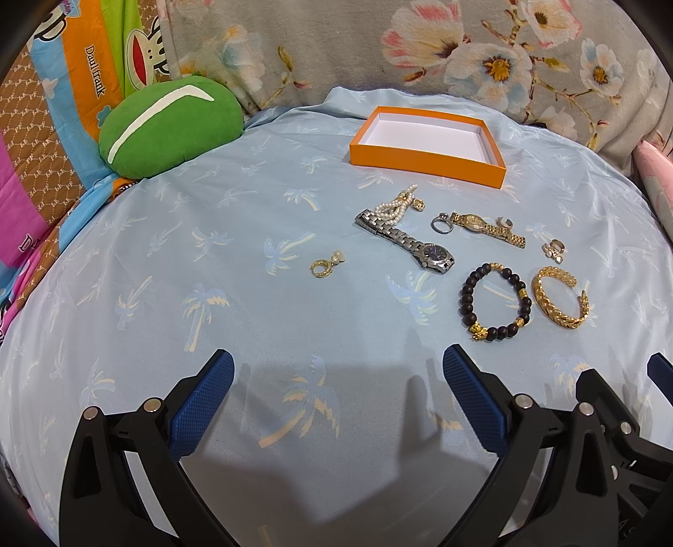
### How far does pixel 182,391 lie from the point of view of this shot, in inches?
2.9

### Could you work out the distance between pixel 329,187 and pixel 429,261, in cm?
15.6

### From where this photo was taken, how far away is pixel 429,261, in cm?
17.8

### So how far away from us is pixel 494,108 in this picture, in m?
0.429

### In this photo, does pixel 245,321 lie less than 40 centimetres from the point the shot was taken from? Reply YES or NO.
YES

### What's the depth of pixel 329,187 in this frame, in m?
0.281

